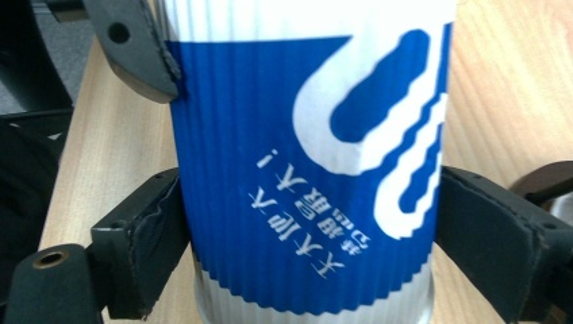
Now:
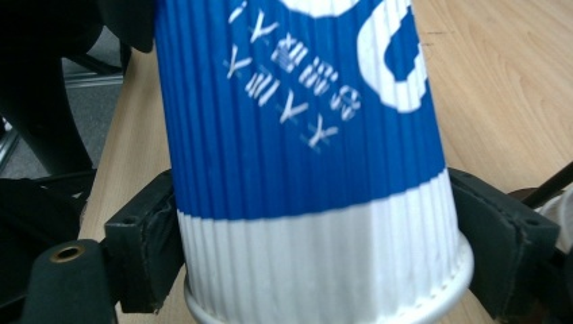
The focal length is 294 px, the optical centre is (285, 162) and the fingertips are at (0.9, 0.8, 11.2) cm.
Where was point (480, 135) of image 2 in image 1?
[516, 97]
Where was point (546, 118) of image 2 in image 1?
out of view
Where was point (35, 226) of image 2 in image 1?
[6, 169]
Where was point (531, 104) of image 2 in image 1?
out of view
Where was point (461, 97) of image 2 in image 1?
[497, 52]
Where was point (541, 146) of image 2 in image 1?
out of view
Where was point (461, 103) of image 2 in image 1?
[497, 58]
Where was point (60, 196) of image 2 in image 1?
[34, 137]
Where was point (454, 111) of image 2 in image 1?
[488, 67]
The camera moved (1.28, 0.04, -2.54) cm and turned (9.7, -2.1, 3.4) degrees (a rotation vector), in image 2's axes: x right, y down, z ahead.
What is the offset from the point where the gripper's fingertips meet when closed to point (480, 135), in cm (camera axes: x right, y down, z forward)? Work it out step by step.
Same point in image 1: (516, 97)
Lens distortion: small
Without the rotation = (516, 97) rotated by (-9.7, 2.1, -3.4) degrees = (525, 133)
Disparity in x = 525 − 480 = 45 px
Pixels from centre = 525 − 285 = 240 px
Depth = (focal length × move right − pixels from centre × move ahead) ÷ disparity = (294 × 1.28 − 240 × (-2.54)) ÷ 45 = (376.32 − (-609.6)) ÷ 45 = 985.92 ÷ 45 = 21.9 cm
Right of the camera ≈ 14.7 cm
Down from the camera ≈ -2.0 cm
From the fingertips = (right, down, depth) − fingertips = (14.7, -2.0, 21.9) − (0.9, 0.8, 11.2) = (13.8, -2.8, 10.7) cm
Would closing now pinch that exact spot? no
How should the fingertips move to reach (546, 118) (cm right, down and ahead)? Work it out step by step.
Same point in image 1: out of view, so can't triangulate
Depth ≈ 23.3 cm
Right of the camera ≈ 20.9 cm
Down from the camera ≈ -3.6 cm
From the fingertips = (right, down, depth) − fingertips = (20.9, -3.6, 23.3) − (0.9, 0.8, 11.2) = (20.0, -4.4, 12.1) cm
Would closing now pinch that exact spot? no
